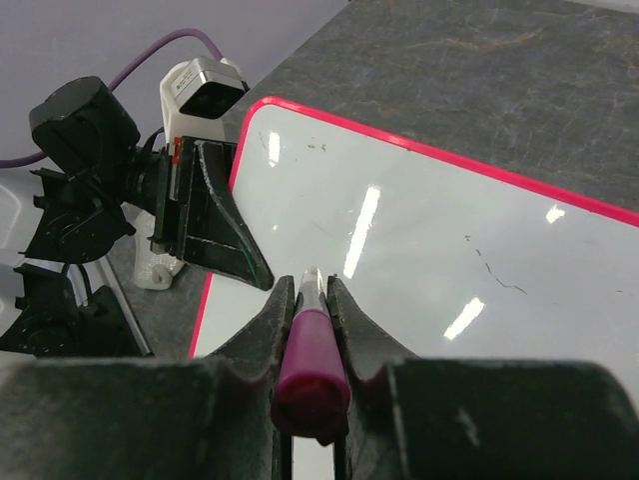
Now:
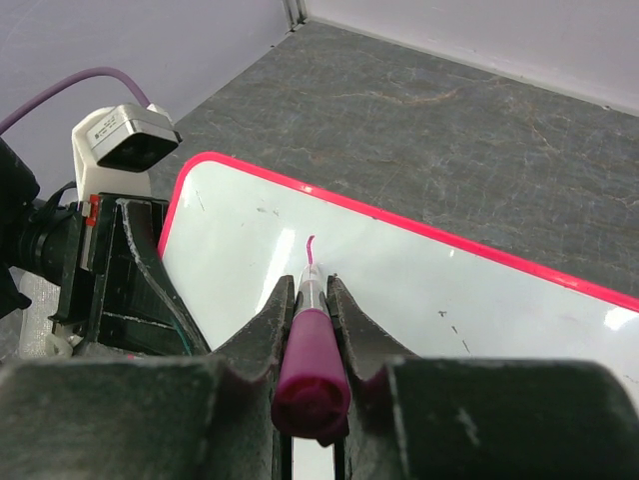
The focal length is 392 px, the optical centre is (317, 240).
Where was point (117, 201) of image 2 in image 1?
[195, 142]
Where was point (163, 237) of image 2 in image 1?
[232, 173]
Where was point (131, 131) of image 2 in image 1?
[204, 80]
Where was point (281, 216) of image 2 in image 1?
[327, 151]
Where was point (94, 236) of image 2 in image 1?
[178, 172]
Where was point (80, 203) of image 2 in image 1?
[167, 144]
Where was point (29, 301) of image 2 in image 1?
[134, 229]
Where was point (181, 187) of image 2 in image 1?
[246, 129]
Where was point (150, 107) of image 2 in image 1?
[222, 60]
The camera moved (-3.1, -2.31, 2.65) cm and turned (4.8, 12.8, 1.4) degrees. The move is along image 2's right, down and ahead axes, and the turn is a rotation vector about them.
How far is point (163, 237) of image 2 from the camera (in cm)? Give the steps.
Same point in image 1: (232, 173)
Lens distortion: small
Without the rotation = (232, 173) rotated by (-4.8, -12.8, -1.4) degrees = (134, 206)
Disparity in y = 206 - 237 = -31 px
Pixels from centre = 206 - 240 = -34 px
Depth = (focal length × move down - pixels from centre × move ahead) / disparity = (392 × (-2.31) - (-34) × 2.65) / (-31) = (-905.52 - (-90.1)) / (-31) = -815.42 / (-31) = 26.3 cm
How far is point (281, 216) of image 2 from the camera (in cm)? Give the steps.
Same point in image 1: (327, 151)
Lens distortion: small
Without the rotation = (327, 151) rotated by (-4.8, -12.8, -1.4) degrees = (237, 185)
Disparity in x = 237 - 281 = -44 px
Pixels from centre = 237 - 317 = -80 px
Depth = (focal length × move right - pixels from centre × move ahead) / disparity = (392 × (-3.1) - (-80) × 2.65) / (-44) = (-1215.2 - (-212)) / (-44) = -1003.2 / (-44) = 22.8 cm
